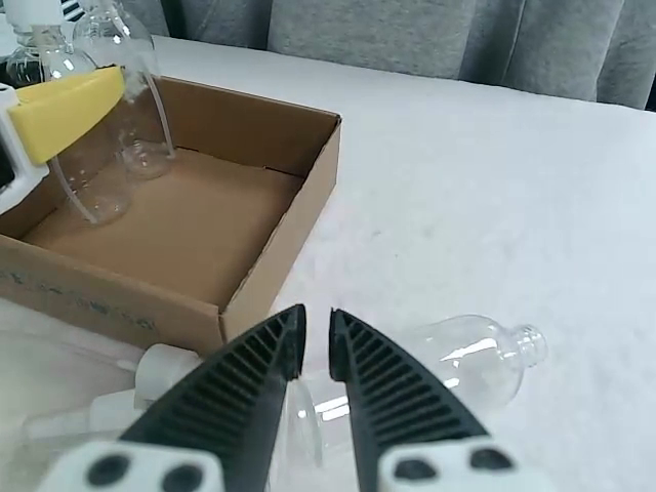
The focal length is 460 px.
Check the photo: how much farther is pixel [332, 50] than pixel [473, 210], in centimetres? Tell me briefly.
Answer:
The gap is 12.3 centimetres.
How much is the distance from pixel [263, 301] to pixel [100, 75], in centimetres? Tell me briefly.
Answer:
About 12.8 centimetres, straight-line.
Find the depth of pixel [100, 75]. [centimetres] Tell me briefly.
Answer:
I'd say 21.0 centimetres.
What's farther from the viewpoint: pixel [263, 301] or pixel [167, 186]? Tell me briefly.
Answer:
I think pixel [167, 186].
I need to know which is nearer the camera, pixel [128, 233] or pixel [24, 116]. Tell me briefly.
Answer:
Pixel [24, 116] is the nearer one.
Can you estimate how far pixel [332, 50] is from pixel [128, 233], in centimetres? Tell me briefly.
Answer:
Around 26.3 centimetres, point to point.
